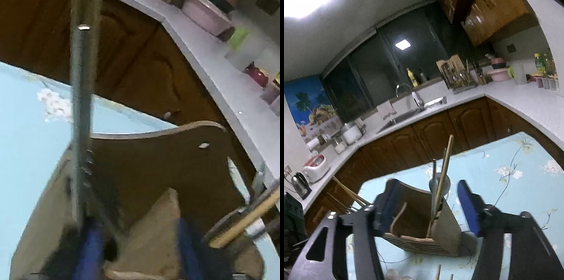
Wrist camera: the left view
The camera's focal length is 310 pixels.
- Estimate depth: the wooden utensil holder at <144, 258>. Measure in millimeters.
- 183 millimeters
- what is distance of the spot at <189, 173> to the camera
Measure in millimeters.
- 198 millimeters
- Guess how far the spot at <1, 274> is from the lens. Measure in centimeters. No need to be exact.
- 22 centimeters
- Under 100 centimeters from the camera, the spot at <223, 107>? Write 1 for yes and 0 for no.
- 1
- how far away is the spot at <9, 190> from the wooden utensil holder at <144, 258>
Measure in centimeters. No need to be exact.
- 16 centimeters
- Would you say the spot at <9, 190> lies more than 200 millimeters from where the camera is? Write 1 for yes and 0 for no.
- 1
